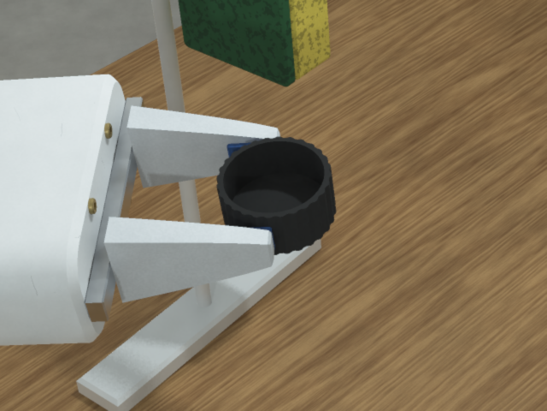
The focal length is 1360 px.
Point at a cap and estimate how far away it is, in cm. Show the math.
Location: (279, 191)
Edges: (220, 203), (334, 188)
Size in the image = √((334 - 220)² + (203 - 188)²) = 115 px
Real size ≈ 3.6 cm
Distance from the camera = focal length · real size / size in the image = 1360 · 3.6 / 115 = 42.6 cm
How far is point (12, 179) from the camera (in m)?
0.42
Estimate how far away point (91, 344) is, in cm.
72.2
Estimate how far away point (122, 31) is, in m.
2.31
